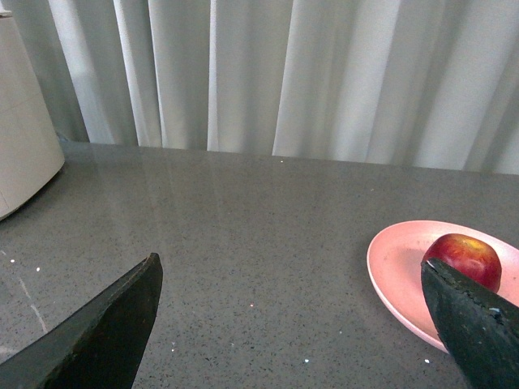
Operator: how far in front of the tool tip is the apple, along the approach
Give it in centimetres.
Robot: 19.8
Operator: Would the gripper have to move left or right to meet the apple?
Robot: right
